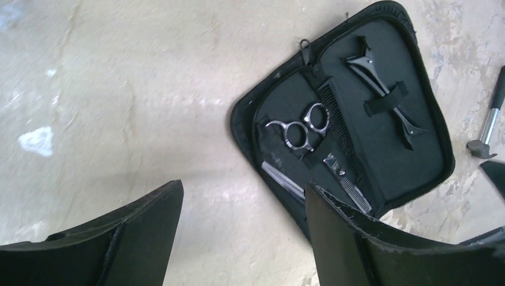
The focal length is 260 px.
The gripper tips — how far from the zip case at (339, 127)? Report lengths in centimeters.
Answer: 14.4 cm
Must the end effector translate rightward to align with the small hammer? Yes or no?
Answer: Yes
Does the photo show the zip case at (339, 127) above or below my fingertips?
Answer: Above
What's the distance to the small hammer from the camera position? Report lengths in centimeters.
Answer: 39.1 cm
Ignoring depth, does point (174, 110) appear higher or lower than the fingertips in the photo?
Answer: Higher
